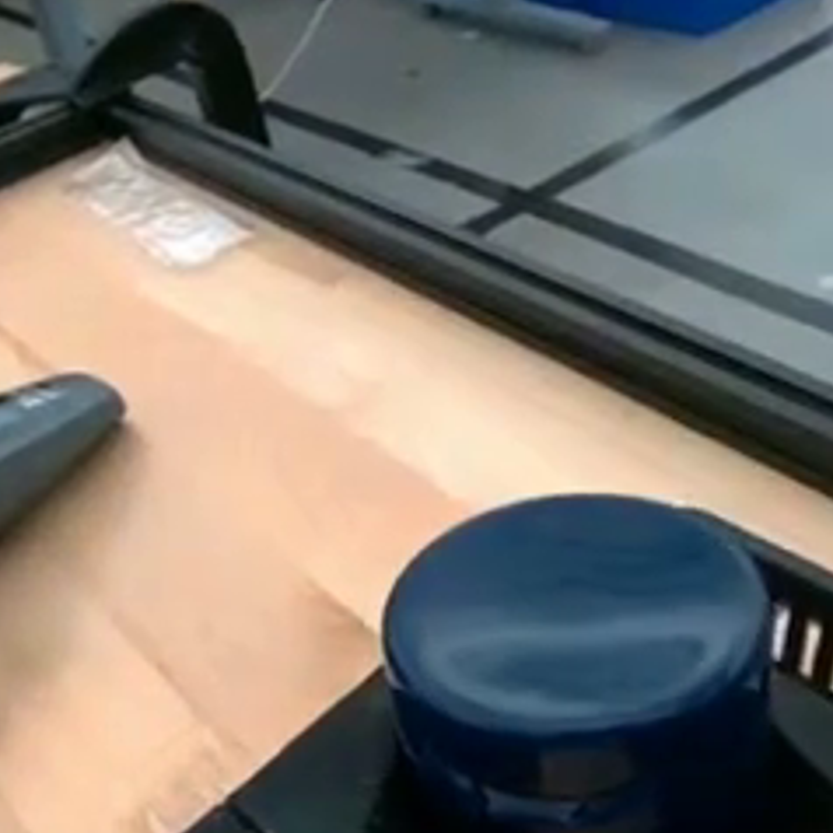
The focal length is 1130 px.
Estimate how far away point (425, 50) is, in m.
2.950
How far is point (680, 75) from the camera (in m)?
2.625
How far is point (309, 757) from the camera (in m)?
0.081
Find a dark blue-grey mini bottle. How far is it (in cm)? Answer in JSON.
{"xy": [575, 614], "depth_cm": 8.1}
